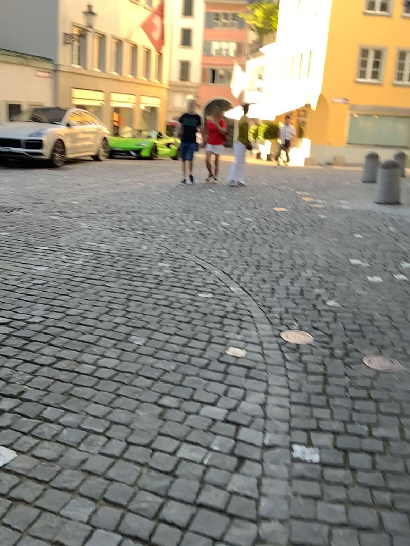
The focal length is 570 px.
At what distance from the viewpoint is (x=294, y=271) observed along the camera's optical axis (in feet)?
15.4

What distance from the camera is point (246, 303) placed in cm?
391

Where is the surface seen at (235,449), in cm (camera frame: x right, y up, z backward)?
(12, -68, -224)

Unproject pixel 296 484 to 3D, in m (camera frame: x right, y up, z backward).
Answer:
(0.33, -0.75, -2.07)

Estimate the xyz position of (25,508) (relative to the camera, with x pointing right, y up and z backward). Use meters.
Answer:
(-0.56, -0.74, -1.83)

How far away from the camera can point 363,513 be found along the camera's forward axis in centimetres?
192

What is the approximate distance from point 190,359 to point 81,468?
1039 millimetres

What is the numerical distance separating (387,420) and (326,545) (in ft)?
2.70

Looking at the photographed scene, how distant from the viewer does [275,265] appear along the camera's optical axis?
15.9ft

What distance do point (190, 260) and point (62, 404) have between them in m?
2.61

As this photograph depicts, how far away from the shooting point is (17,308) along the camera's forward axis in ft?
11.3

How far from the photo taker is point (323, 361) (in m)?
3.03

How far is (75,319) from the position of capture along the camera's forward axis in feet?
11.0

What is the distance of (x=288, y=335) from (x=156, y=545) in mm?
1770

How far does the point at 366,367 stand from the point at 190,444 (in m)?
1.16

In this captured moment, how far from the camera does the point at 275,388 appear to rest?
274 centimetres

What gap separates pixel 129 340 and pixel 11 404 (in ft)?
2.81

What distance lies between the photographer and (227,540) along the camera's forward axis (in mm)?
1790
